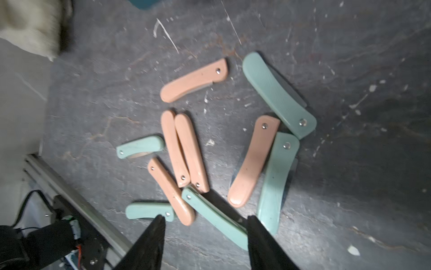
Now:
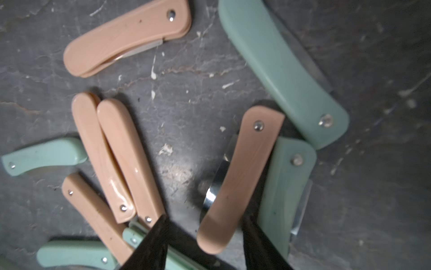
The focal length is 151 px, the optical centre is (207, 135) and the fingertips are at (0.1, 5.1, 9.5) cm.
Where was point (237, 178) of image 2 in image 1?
[252, 157]
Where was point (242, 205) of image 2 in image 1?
[255, 174]
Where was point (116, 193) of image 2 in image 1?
[180, 168]
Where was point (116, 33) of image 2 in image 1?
[189, 80]
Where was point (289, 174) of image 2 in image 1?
[282, 154]
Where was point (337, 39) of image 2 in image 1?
[309, 78]
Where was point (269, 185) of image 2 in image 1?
[271, 161]
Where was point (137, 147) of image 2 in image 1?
[194, 140]
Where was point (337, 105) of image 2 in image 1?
[309, 113]
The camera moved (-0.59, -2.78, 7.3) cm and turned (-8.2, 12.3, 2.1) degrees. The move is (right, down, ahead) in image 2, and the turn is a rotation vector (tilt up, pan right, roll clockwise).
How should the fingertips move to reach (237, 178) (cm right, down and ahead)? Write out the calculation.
Same point in image 1: (252, 157)
Lens distortion: small
Corrected for the turn = (252, 157) rotated by (8.2, -12.3, -2.1) degrees = (218, 134)
Parallax in y = 134 - 178 = -44 px
Pixels from centre = 134 - 135 = -1 px
Depth = (focal length * move down - pixels from centre * move ahead) / parallax = (151 * (-2.78) - (-1) * 7.3) / (-44) = (-419.78 - (-7.3)) / (-44) = -412.48 / (-44) = 9.4 cm
Right of the camera ~ 1.8 cm
Down from the camera ~ 2.5 cm
From the fingertips = (right, down, depth) - fingertips = (1.8, 2.5, 9.4) - (0.1, 5.1, 9.5) = (1.7, -2.6, -0.1) cm
Is that point where the fingertips would close? no
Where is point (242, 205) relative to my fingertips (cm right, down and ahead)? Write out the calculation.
Same point in image 1: (255, 174)
Lens distortion: small
Corrected for the turn = (255, 174) rotated by (8.2, -12.3, -2.1) degrees = (221, 149)
Parallax in y = 149 - 205 = -56 px
Pixels from centre = 149 - 135 = 14 px
Depth = (focal length * move down - pixels from centre * move ahead) / parallax = (151 * (-2.78) - 14 * 7.3) / (-56) = (-419.78 - 102.2) / (-56) = -521.98 / (-56) = 9.3 cm
Right of the camera ~ 2.1 cm
Down from the camera ~ 4.1 cm
From the fingertips = (right, down, depth) - fingertips = (2.1, 4.1, 9.3) - (0.1, 5.1, 9.5) = (2.0, -1.0, -0.2) cm
Is that point where the fingertips would close? maybe
